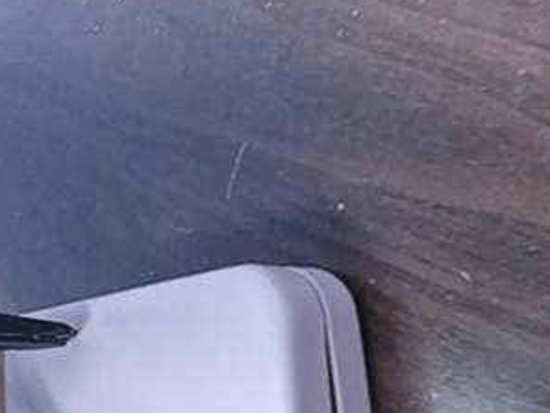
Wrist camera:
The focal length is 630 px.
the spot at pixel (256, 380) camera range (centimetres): 13.9
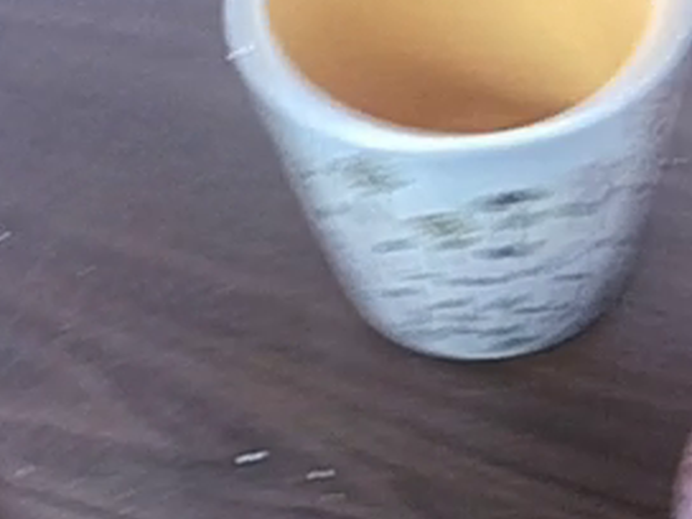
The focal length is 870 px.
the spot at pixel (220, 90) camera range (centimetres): 31.0
